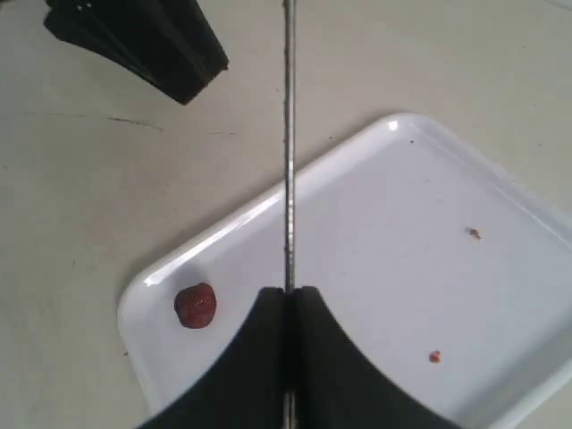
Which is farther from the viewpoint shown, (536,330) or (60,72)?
(60,72)

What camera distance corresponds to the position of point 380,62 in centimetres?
37.1

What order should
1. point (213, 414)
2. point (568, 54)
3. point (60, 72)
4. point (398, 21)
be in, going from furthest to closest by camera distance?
1. point (60, 72)
2. point (398, 21)
3. point (568, 54)
4. point (213, 414)

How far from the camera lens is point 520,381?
0.729ft

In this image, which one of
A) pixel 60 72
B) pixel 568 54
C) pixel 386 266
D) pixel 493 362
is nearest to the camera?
pixel 493 362

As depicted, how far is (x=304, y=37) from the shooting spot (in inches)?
16.07

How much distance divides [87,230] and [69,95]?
16.7cm

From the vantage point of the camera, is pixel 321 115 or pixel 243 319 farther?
pixel 321 115

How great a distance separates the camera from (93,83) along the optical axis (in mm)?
435

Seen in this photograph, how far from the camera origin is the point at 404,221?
11.21 inches

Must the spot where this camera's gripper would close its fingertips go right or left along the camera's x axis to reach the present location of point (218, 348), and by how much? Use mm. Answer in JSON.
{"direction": "left", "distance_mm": 42}

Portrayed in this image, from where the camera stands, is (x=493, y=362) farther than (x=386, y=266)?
No

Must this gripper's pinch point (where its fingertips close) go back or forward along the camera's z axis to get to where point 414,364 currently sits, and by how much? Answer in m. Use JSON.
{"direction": "forward", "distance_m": 0.119}

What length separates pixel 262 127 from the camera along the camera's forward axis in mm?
357

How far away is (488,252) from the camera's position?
26.2 cm

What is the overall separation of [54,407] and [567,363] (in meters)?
0.288

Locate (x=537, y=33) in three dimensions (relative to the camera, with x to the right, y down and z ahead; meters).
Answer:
(0.199, -0.128, 0.349)

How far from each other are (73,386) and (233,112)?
23.1cm

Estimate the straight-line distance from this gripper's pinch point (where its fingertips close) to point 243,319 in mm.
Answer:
162

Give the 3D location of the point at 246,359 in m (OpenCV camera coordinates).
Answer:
(-0.007, 0.030, 0.081)

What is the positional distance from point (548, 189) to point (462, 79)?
111 millimetres

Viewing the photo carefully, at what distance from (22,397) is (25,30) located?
423mm

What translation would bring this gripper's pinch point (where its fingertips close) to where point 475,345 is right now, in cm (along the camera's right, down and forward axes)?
(10.0, 4.6, 11.7)

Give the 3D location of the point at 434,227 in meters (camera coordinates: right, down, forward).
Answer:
(0.094, 0.019, 0.278)

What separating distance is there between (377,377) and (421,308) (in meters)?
0.192

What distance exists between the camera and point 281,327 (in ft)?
0.309

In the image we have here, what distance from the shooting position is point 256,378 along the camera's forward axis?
0.075 meters
